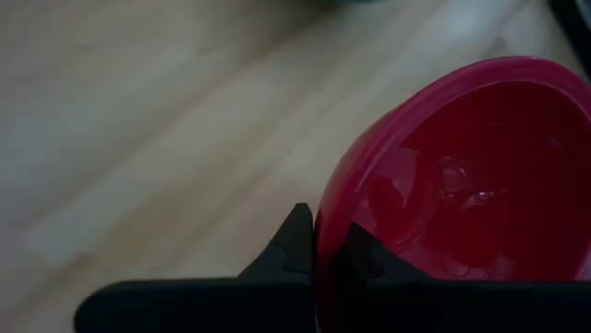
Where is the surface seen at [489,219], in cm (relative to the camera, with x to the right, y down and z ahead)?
(8.6, 2.2, 13.3)

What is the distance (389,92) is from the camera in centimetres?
23.6

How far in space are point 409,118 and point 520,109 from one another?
0.217 ft

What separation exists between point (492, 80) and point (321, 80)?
13.4 centimetres

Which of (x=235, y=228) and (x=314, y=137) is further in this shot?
(x=314, y=137)

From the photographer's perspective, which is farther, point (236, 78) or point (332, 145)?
point (332, 145)

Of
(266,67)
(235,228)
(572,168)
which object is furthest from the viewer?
(266,67)

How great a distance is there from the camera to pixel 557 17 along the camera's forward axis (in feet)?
1.18

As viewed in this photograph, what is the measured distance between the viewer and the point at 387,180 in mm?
116

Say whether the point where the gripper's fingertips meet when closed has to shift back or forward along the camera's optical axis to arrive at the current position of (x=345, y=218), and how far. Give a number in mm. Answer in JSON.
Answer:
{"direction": "back", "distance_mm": 32}

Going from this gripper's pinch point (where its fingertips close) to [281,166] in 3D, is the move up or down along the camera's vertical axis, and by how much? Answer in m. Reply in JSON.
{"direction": "up", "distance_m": 0.021}

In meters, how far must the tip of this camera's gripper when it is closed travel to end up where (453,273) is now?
0.07

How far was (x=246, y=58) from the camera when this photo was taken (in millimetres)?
190

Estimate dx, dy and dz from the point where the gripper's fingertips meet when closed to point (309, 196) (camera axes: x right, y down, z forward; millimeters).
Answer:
(-2, -2, 87)

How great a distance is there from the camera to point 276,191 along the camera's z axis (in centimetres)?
18.7

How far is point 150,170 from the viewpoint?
0.523ft

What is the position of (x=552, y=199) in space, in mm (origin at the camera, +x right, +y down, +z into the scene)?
(111, 13, 129)

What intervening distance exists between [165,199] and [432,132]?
135 mm

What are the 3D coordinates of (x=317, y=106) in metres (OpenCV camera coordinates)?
(0.013, -0.043, 0.207)

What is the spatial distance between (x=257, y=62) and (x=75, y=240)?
0.460ft

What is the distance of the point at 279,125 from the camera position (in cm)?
19.4

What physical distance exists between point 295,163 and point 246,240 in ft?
0.19

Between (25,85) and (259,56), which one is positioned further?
(259,56)

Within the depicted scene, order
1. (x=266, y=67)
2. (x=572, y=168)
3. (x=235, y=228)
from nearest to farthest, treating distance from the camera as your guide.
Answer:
(x=572, y=168) → (x=235, y=228) → (x=266, y=67)

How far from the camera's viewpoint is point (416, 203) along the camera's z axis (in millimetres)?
124

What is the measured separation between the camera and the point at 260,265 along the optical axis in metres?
0.06

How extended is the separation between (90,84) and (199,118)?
0.183ft
